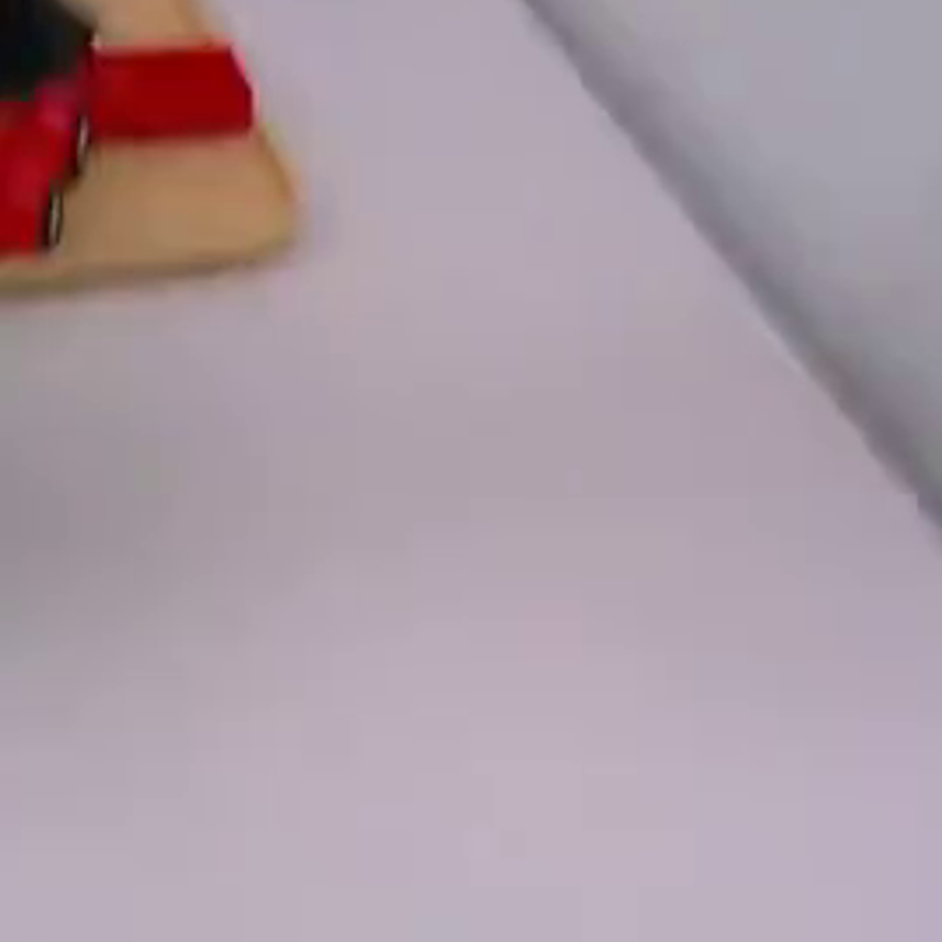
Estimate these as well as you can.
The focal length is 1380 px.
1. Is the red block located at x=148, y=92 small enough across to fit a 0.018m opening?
nope
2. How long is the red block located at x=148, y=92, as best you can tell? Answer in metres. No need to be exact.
0.06m
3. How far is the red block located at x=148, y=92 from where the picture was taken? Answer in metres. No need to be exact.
0.52m
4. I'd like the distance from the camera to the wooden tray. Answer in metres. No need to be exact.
0.51m
